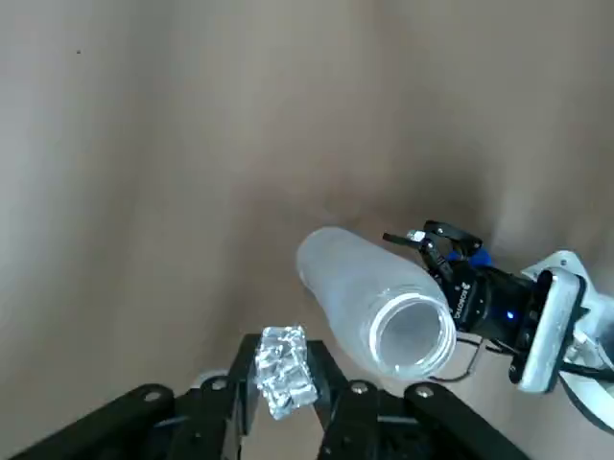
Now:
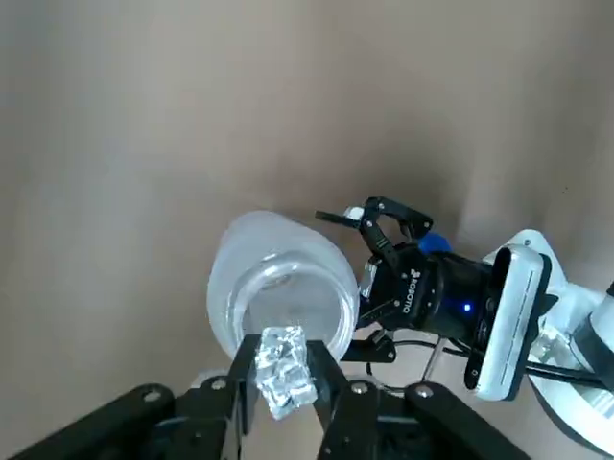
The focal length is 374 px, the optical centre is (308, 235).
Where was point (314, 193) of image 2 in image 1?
[372, 212]
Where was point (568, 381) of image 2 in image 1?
[594, 378]
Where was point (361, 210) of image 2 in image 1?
[423, 233]
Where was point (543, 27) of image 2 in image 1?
[575, 62]
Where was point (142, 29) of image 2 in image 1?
[230, 73]
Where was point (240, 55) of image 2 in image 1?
[312, 93]
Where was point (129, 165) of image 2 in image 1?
[217, 190]
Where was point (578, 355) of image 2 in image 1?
[603, 356]
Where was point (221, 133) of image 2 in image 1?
[294, 162]
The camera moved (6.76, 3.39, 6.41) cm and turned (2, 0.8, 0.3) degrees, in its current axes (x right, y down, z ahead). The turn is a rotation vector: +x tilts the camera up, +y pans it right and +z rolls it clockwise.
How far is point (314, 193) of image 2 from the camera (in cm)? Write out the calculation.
In image 1: (372, 212)
Lens distortion: small
Without the rotation = (372, 212) rotated by (-2, -0.8, -0.3) degrees = (366, 225)
Parallax in x = 366 - 314 = 52 px
Pixels from centre = 366 - 308 = 58 px
Depth = (focal length · move right - pixels from centre · move ahead) / parallax = (374 · 6.76 - 58 · 6.41) / 52 = (2528.24 - 371.78) / 52 = 2156.46 / 52 = 41.5 cm
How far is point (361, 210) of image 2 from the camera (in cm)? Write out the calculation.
In image 1: (423, 233)
Lens distortion: small
Without the rotation = (423, 233) rotated by (-2, -0.8, -0.3) degrees = (417, 245)
Parallax in x = 417 - 361 = 56 px
Pixels from centre = 417 - 308 = 109 px
Depth = (focal length · move right - pixels from centre · move ahead) / parallax = (374 · 6.76 - 109 · 6.41) / 56 = (2528.24 - 698.69) / 56 = 1829.55 / 56 = 32.7 cm
